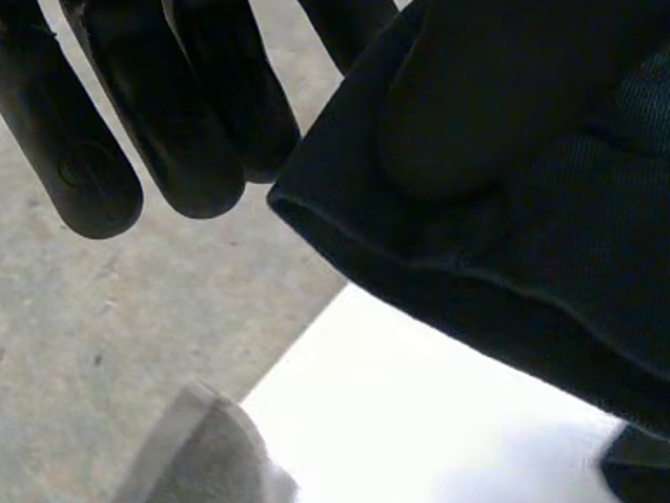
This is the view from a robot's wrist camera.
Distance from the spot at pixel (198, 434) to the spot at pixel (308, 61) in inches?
12.4
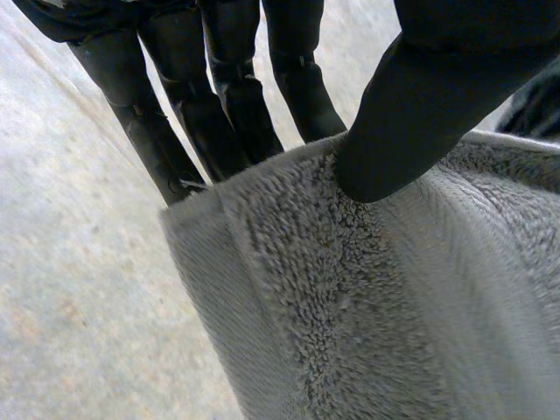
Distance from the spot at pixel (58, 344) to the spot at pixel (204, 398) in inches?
10.1
